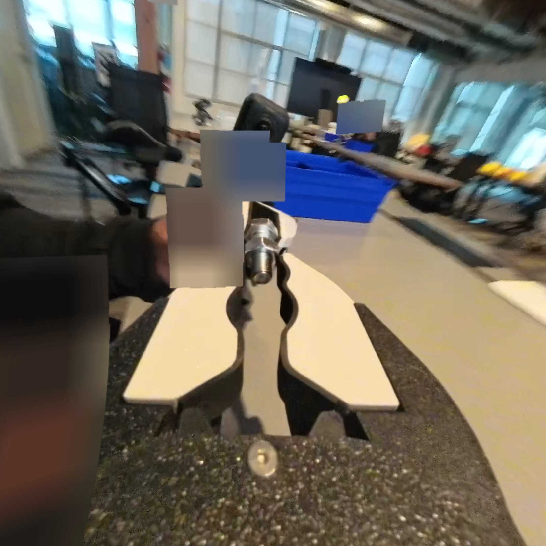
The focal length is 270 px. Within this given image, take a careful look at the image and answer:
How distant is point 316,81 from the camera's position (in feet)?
16.075

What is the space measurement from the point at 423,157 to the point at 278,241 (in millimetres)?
5533

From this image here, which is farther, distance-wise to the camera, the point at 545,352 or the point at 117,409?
the point at 545,352

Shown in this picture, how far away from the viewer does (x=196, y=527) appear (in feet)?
0.132

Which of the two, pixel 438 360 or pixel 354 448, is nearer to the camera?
pixel 354 448

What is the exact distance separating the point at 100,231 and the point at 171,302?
0.237 m

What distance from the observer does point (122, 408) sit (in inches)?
2.30

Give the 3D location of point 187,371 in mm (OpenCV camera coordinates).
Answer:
(-22, 25, 67)

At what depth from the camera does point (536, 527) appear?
175mm

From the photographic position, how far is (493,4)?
14.413 ft

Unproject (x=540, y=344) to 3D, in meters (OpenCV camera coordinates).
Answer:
(0.337, 0.091, 0.354)

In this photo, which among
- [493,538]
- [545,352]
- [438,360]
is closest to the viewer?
[493,538]

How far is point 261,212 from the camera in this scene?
0.180 metres

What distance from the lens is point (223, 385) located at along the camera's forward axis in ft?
0.230

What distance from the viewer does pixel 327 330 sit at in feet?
0.267

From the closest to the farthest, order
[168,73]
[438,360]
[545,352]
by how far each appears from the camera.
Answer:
[438,360]
[545,352]
[168,73]

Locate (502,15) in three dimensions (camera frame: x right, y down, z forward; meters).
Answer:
(3.714, -4.200, 4.513)

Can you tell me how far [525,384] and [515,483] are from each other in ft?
0.423

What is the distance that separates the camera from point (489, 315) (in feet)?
1.280

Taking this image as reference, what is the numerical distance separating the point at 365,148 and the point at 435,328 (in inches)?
143.62

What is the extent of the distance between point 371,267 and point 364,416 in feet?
1.347
